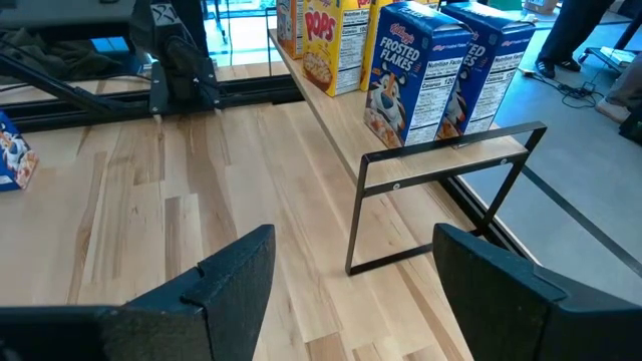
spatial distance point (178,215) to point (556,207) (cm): 193.1
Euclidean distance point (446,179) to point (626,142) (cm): 254.7
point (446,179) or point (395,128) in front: point (395,128)
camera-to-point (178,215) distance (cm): 44.4
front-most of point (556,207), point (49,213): point (49,213)
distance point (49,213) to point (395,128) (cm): 46.5
